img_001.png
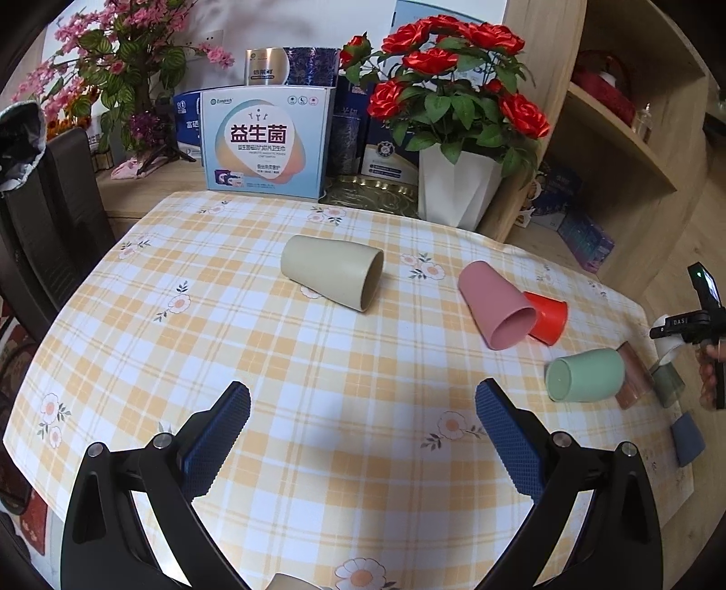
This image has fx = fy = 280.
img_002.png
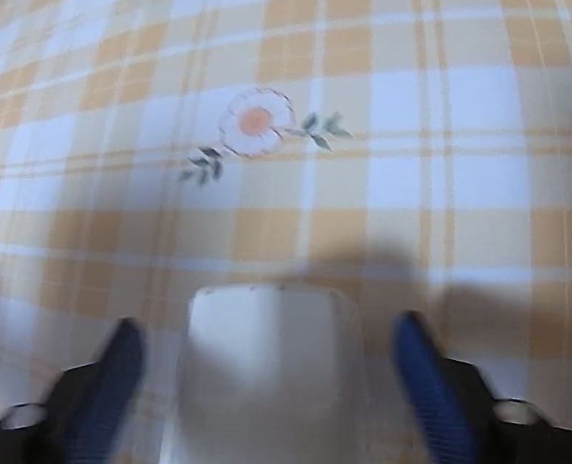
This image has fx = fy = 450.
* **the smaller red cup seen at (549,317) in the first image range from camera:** 11.8 in
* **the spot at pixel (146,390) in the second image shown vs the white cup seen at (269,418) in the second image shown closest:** the white cup seen at (269,418) in the second image shown
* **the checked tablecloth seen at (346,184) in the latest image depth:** 6.2 in
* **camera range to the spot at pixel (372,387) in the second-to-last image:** 10.1 in
